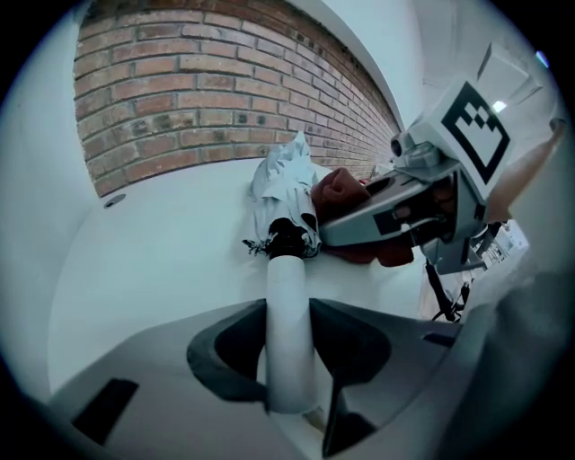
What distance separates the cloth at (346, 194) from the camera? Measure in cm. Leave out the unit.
10.8
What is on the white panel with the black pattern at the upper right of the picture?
A black and white square marker
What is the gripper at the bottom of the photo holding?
A white rod-like handle
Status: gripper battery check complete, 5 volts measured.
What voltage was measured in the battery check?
5 volts
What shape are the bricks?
The bricks are rectangular.
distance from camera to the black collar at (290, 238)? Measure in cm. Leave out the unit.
12.0
